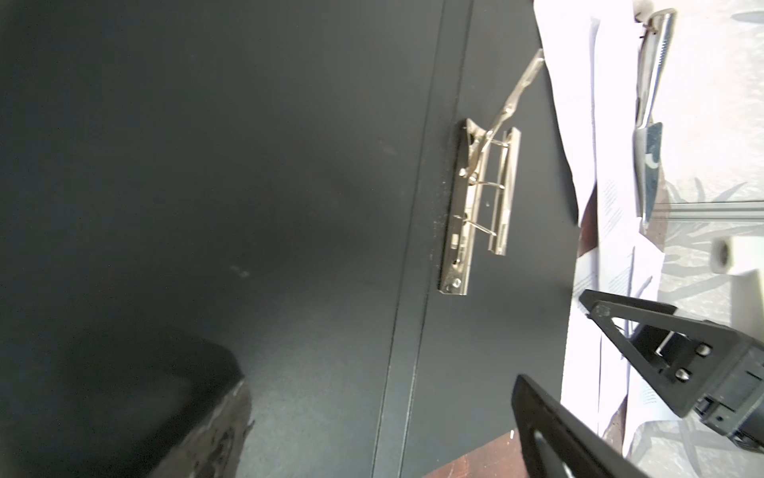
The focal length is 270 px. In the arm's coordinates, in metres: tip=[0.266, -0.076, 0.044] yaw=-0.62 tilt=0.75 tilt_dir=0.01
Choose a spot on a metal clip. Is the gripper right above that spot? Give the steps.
Metal clip: pixel (470, 181)
Where the gripper would land: (332, 355)
Offset right in the picture ≈ 0.087 m
Offset up in the picture ≈ 0.079 m
Picture right, in the arm's axes = (cos(yaw), sin(yaw)) = (cos(-0.62), sin(-0.62)) = (0.814, -0.581)
Picture up, in the arm's axes = (-sin(yaw), cos(yaw)) = (0.581, 0.814)
Move = offset right × picture right + offset up × picture up = 0.087 × (0.814, -0.581) + 0.079 × (0.581, 0.814) = (0.117, 0.014) m
Goal = tip + move = (0.266, -0.076) + (0.117, 0.014) = (0.383, -0.062) m
Distance to move = √(0.117² + 0.014²) = 0.118 m
Lined up (within 0.02 m)? 0.118 ≥ 0.02, so no
